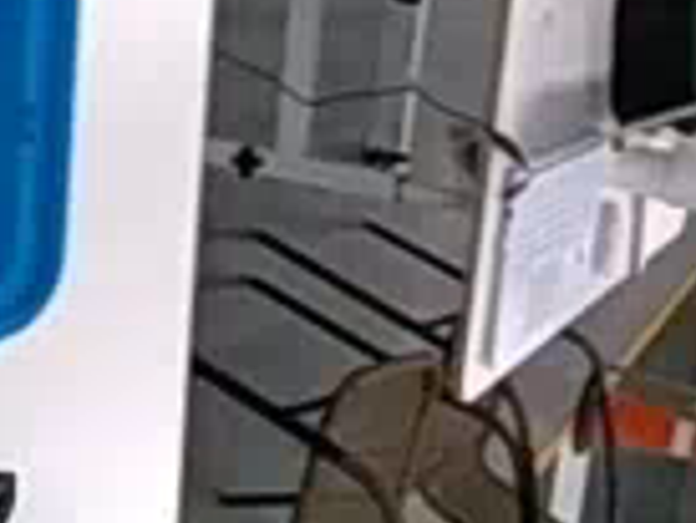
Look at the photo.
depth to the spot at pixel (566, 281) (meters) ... 1.50
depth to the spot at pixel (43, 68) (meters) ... 0.37
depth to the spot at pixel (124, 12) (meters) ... 0.51
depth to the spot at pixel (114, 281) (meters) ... 0.55
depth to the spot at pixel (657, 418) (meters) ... 4.87
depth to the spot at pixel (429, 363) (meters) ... 1.88
